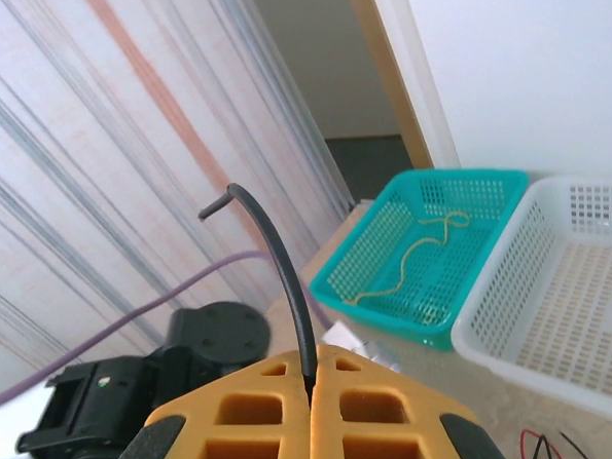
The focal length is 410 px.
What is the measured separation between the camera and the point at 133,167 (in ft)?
2.36

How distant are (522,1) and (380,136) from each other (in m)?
2.52

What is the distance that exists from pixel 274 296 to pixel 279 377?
89.9cm

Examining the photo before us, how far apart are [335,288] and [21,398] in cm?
49.9

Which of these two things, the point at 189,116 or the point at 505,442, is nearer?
the point at 505,442

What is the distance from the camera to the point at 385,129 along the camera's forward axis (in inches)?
116.39

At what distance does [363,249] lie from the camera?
0.77m

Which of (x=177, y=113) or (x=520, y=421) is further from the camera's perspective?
(x=177, y=113)

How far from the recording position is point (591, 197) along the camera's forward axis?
59.4cm

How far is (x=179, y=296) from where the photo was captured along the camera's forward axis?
0.81 m

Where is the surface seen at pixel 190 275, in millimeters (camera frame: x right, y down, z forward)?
(-232, 93, 819)

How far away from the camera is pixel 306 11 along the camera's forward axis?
2.62 meters

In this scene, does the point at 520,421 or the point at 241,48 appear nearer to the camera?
the point at 520,421

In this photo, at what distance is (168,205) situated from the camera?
0.77 m

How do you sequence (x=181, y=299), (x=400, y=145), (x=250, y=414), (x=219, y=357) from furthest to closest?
(x=400, y=145) > (x=181, y=299) > (x=219, y=357) > (x=250, y=414)

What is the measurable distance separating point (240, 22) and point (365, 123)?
2.33m

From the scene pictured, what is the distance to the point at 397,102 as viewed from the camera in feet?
2.73

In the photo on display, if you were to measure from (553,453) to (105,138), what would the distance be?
0.78 m

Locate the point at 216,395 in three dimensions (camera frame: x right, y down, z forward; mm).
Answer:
(-15, 29, 71)

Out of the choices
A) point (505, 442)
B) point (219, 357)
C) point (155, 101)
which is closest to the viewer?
point (219, 357)

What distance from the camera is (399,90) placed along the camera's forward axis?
31.97 inches

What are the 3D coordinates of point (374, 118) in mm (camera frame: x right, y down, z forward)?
(502, -809, 2929)

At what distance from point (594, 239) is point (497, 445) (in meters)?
0.35
